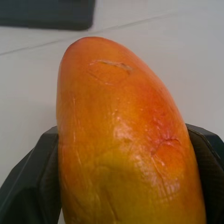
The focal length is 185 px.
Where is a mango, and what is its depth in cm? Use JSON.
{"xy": [125, 140], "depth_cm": 5.6}
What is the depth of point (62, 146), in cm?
6.2
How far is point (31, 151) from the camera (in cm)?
6.5
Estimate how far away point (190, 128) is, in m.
0.08
